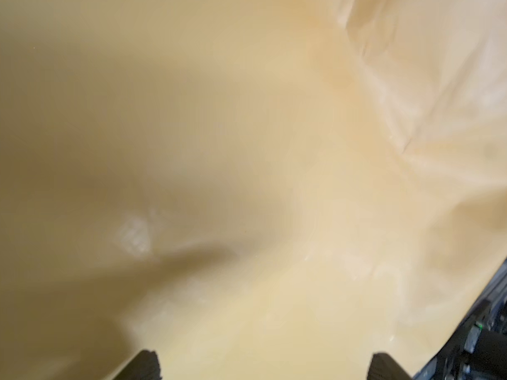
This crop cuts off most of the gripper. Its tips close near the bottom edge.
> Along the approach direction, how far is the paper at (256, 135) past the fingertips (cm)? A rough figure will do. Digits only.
6
